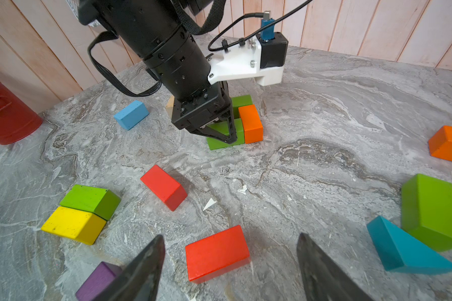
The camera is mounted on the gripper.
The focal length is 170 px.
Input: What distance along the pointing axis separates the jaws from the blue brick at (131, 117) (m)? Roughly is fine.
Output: Around 0.27 metres.
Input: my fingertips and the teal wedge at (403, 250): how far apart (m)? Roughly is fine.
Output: Around 0.16 metres.
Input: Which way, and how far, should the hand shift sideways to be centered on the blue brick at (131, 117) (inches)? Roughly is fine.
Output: 8 inches to the left.
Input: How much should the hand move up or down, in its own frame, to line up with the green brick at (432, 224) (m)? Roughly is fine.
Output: 0.04 metres down.
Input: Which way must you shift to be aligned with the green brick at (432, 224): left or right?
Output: Right.
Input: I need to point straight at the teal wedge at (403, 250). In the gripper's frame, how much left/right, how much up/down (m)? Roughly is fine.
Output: 0.15 metres to the right / 0.05 metres down.
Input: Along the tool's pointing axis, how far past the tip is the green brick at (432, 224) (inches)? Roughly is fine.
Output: Around 2 inches.
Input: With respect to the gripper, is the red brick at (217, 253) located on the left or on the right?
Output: Left.
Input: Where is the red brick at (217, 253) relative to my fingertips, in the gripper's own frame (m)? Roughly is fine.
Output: 0.02 metres to the left / 0.07 metres down / 0.04 metres forward.
